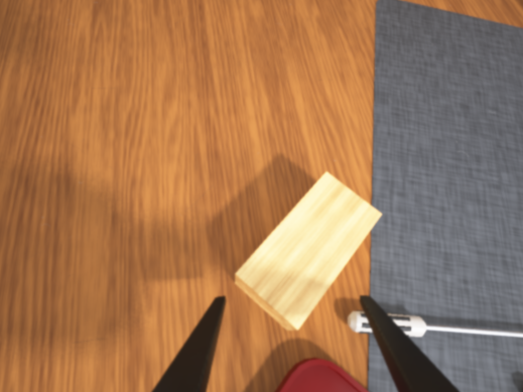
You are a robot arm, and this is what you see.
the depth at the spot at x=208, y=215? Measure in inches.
7.4 inches
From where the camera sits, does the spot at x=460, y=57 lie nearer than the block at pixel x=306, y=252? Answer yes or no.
no
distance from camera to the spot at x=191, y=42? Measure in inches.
9.7 inches
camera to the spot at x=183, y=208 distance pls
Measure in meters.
0.189 meters
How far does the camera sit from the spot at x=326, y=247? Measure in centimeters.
15.4 centimeters
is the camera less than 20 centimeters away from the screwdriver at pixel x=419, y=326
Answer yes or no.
yes
